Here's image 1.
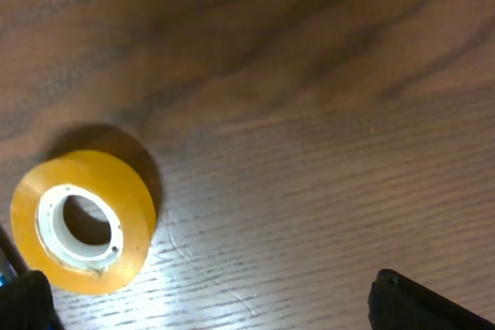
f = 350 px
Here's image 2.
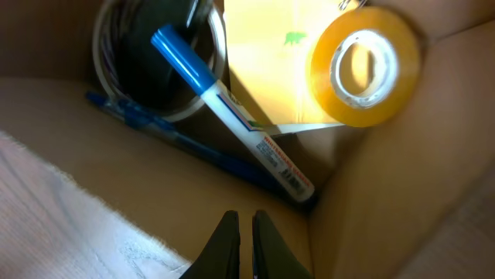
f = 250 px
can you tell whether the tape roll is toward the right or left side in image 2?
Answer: right
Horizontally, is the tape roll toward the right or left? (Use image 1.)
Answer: left
